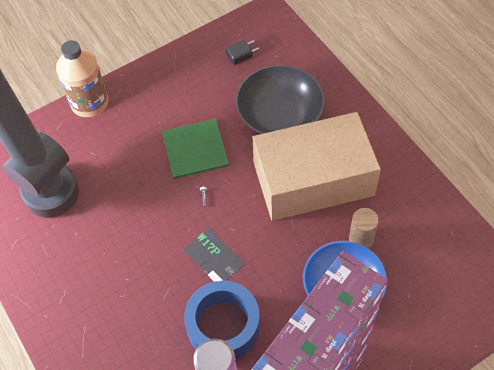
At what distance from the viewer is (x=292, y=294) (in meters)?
1.17

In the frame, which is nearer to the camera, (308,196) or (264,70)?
(308,196)

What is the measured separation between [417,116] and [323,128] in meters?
0.91

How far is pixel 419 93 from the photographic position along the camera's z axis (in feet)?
6.88

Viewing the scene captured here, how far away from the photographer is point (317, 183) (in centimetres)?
116.8

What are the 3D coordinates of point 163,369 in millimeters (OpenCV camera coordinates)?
(-121, 268, 1117)

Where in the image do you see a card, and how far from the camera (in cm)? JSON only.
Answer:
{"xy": [213, 256], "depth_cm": 120.3}

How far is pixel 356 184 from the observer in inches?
47.17

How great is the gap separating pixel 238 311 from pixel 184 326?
84mm

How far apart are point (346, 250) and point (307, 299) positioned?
0.35m

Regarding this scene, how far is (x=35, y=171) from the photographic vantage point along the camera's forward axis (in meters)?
1.15

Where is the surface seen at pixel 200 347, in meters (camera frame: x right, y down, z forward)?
(-0.060, 0.209, 0.994)

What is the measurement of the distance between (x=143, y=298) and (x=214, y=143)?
292 mm

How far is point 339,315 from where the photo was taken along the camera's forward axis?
835 millimetres

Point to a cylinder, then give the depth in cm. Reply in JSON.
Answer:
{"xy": [363, 227], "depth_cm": 114.5}

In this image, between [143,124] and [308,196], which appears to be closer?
[308,196]

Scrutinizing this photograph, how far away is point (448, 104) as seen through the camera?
81.71 inches

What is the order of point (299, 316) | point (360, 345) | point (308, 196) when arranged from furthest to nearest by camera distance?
1. point (308, 196)
2. point (360, 345)
3. point (299, 316)

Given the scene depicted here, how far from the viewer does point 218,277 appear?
1185mm
